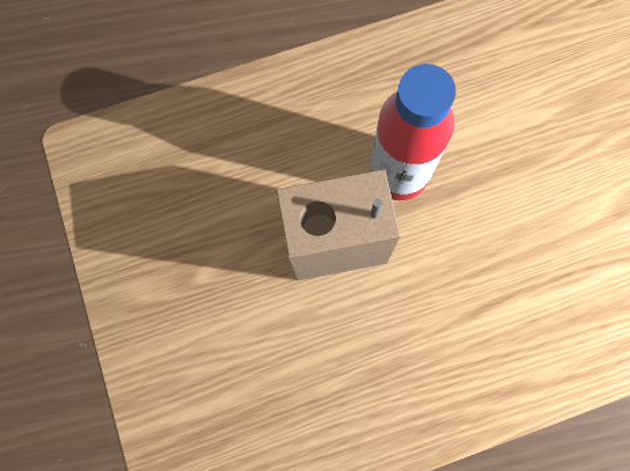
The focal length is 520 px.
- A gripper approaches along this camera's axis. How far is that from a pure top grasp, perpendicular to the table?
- about 15 degrees
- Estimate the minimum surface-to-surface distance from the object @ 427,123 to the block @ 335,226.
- about 12 mm
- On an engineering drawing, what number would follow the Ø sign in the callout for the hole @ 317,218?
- about 21 mm
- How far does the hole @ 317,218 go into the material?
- about 27 mm
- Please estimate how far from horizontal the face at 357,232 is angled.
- about 0 degrees
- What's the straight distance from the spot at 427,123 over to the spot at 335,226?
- about 75 mm
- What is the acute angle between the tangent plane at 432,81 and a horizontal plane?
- about 0 degrees
